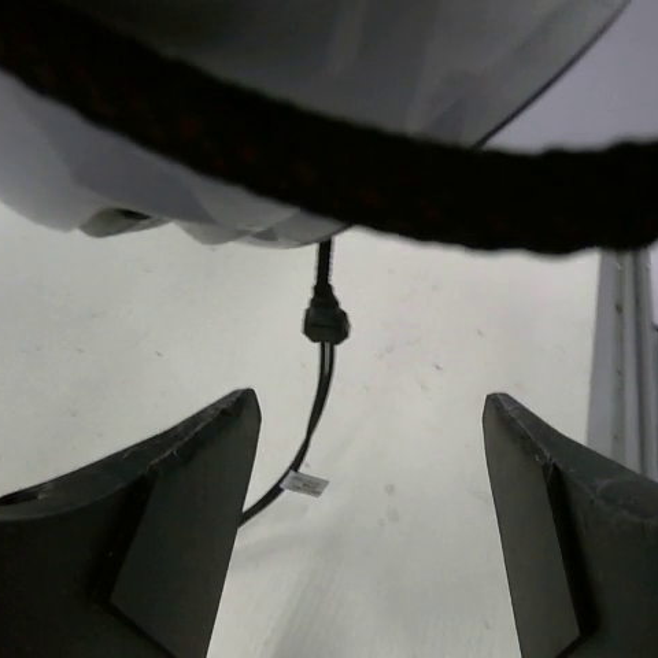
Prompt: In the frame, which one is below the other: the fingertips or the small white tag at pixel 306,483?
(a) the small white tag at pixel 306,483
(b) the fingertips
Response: (a)

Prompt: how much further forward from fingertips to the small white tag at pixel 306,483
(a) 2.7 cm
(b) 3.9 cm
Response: (b)

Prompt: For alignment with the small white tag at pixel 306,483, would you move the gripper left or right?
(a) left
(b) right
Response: (a)

